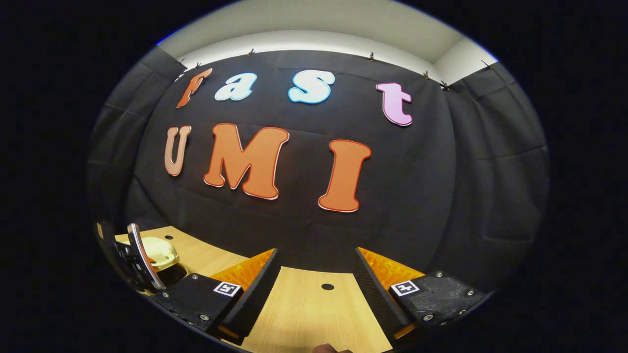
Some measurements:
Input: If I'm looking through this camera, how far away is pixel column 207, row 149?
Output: roughly 57 cm
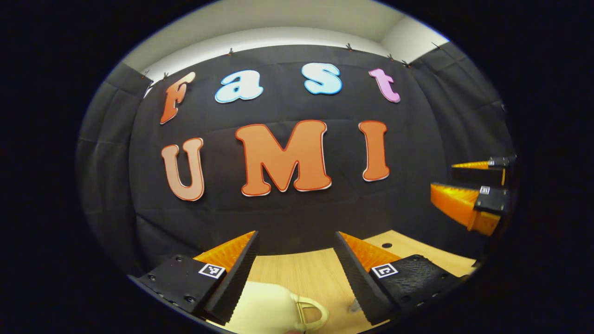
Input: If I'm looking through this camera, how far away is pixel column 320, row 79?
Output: roughly 58 cm
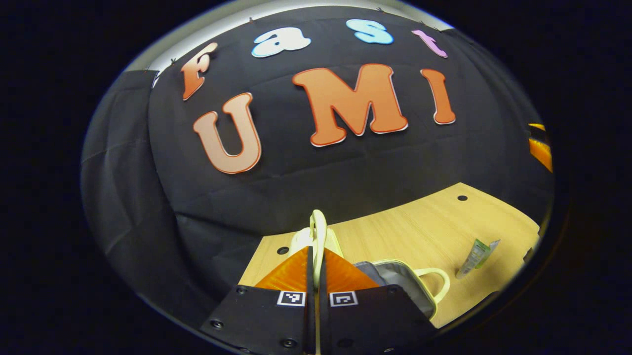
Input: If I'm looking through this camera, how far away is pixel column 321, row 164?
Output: roughly 31 cm
